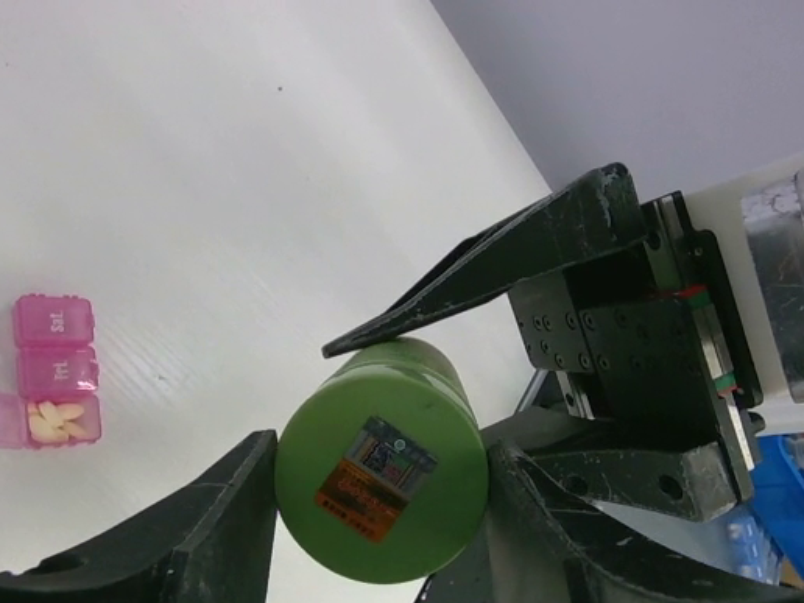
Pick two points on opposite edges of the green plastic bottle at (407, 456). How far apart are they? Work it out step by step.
Real size ≈ 4.8 cm
Opposite edges: (280, 509), (478, 428)
Size in pixels = sqrt((478 - 280)^2 + (509 - 428)^2) = 214 px
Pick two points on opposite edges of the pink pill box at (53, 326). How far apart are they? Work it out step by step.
Real size ≈ 2.9 cm
Opposite edges: (53, 296), (54, 345)
Size in pixels = sqrt((54 - 53)^2 + (345 - 296)^2) = 49 px
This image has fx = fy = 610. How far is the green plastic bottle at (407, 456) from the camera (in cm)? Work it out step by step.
Distance = focal length * real size / size in pixels = 610 * 4.8 / 214 = 13.7 cm
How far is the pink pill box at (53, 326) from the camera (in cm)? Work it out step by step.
Distance = focal length * real size / size in pixels = 610 * 2.9 / 49 = 36.1 cm
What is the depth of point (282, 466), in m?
0.138
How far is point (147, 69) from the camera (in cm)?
42.6
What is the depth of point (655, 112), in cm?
65.8
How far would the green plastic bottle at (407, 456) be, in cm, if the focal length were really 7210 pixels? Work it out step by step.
Distance = focal length * real size / size in pixels = 7210 * 4.8 / 214 = 161.7 cm
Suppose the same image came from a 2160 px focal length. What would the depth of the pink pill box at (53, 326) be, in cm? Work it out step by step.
Distance = focal length * real size / size in pixels = 2160 * 2.9 / 49 = 127.8 cm
